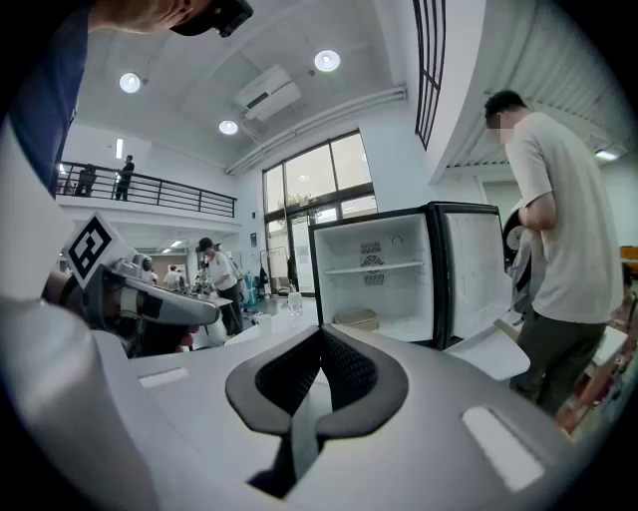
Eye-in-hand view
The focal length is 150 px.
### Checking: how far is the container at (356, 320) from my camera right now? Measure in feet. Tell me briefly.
Roughly 1.7ft.

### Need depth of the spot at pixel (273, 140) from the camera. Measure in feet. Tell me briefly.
12.1ft or so.

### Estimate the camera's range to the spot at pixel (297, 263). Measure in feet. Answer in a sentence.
It's about 14.3ft away.

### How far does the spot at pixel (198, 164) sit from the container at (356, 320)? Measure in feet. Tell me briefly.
Around 19.1ft.

